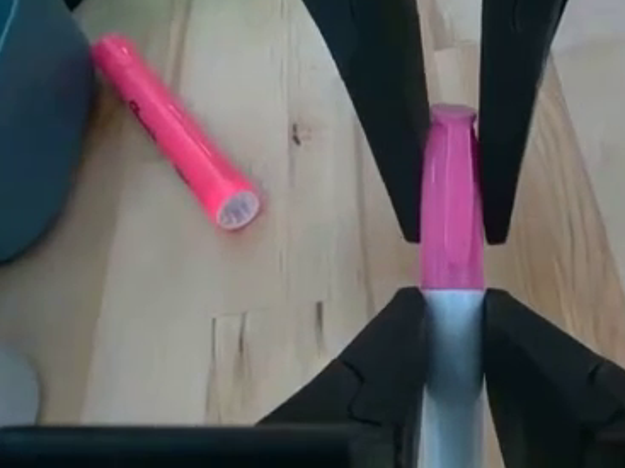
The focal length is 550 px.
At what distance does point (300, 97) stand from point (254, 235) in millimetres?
64

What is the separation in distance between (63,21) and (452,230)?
0.699 feet

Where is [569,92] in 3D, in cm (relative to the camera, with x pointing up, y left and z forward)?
(5.2, -9.4, 18.9)

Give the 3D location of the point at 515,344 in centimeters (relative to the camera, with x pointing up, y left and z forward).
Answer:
(-1.6, -3.0, 7.9)

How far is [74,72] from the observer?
0.25 m

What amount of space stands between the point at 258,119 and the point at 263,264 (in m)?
0.07

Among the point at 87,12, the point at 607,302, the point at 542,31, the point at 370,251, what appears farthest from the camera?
the point at 87,12

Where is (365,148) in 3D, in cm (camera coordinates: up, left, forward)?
(3.2, -2.0, 20.8)

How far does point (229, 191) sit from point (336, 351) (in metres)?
0.07

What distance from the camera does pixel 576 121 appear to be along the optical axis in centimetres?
18.2

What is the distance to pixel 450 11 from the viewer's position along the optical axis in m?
0.23

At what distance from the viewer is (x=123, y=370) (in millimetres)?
199

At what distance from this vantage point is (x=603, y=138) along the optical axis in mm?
176

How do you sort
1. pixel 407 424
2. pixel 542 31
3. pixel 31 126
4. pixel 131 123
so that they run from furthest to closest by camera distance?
pixel 131 123
pixel 31 126
pixel 542 31
pixel 407 424

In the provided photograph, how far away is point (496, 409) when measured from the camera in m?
0.09

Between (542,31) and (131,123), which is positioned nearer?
(542,31)

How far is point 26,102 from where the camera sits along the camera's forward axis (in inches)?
8.60

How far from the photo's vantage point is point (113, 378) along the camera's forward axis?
0.20 m

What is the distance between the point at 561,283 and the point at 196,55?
19.2 centimetres

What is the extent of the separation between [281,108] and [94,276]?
9.6 cm

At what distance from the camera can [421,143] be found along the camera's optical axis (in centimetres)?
10.6

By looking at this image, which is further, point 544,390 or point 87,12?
point 87,12

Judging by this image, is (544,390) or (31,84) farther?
(31,84)
